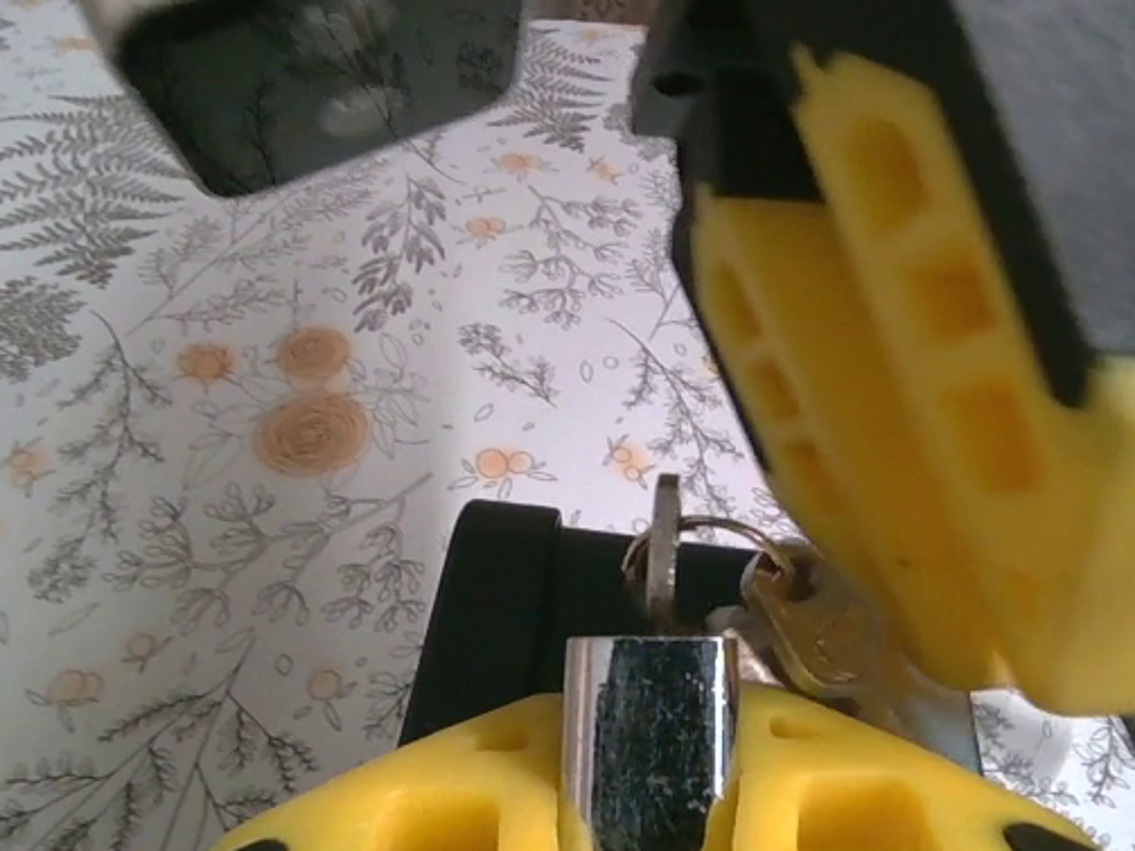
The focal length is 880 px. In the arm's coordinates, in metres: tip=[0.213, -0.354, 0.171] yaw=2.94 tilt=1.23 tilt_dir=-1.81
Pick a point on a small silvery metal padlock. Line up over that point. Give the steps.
Small silvery metal padlock: pixel (653, 761)
Spot straight below the gripper: (642, 734)
Error right in the picture ≈ -0.001 m
Error up in the picture ≈ -0.011 m
Picture right, in the arm's axes = (cos(yaw), sin(yaw)) = (cos(2.94), sin(2.94)) = (-0.980, 0.200)
Picture up, in the arm's axes = (-sin(yaw), cos(yaw)) = (-0.200, -0.980)
Move = error right * picture right + error up * picture up = -0.001 * (-0.980, 0.200) + (-0.011) * (-0.200, -0.980) = (0.003, 0.011) m
New position = tip + move = (0.213, -0.354) + (0.003, 0.011) = (0.216, -0.343) m
Distance to move = sqrt(0.003^2 + 0.011^2) = 0.011 m
Lined up already (within 0.02 m)? 0.011 < 0.02, so yes
